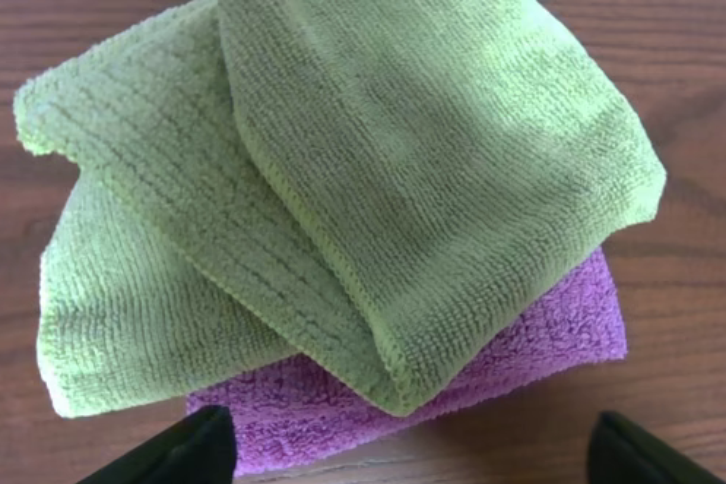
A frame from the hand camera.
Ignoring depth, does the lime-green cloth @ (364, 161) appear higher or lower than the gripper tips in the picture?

In the picture, the lime-green cloth @ (364, 161) appears higher than the gripper tips.

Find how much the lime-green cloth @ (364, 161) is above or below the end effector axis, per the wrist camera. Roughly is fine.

Just 4 centimetres up.

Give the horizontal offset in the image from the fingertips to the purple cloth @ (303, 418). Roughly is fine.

My estimate is 3 centimetres left.

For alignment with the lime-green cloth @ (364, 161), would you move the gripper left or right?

The answer is left.

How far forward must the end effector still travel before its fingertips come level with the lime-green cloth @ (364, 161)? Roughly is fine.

6 centimetres forward.

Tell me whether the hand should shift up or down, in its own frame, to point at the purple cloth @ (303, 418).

It's down.

